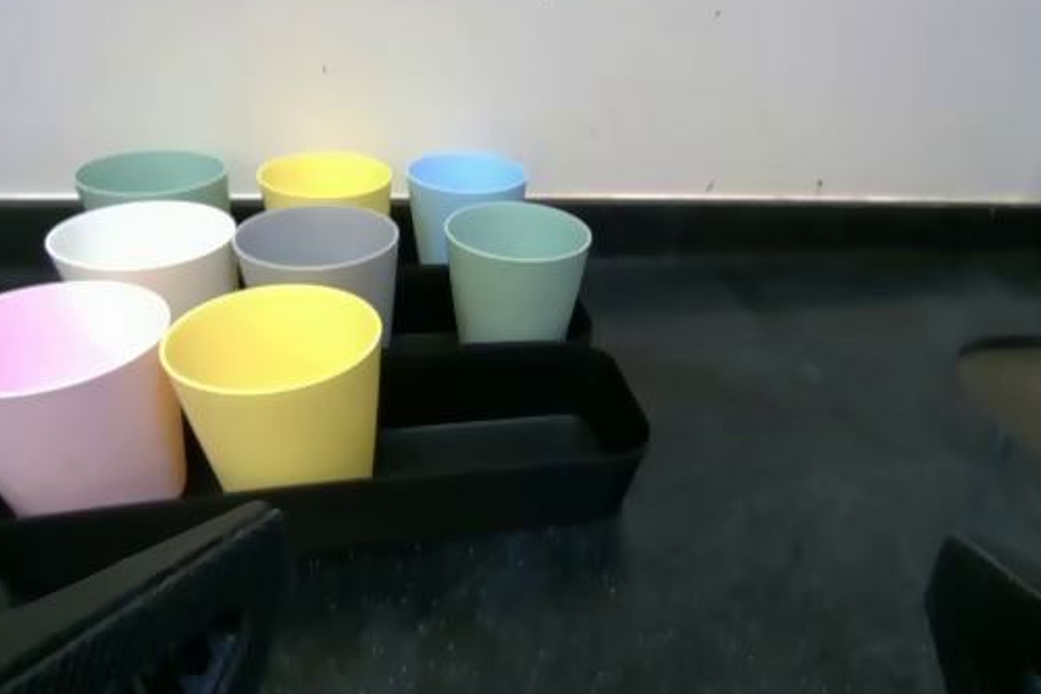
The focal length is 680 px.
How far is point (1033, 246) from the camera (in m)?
0.658
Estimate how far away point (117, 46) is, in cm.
39.1
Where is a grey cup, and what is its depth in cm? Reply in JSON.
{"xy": [323, 244], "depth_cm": 35.3}
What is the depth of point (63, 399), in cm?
21.4
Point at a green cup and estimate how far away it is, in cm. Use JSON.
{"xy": [509, 315], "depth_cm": 34.8}
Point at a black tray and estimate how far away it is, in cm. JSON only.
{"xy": [513, 436], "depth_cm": 34.9}
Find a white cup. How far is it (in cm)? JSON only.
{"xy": [153, 244], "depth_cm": 32.9}
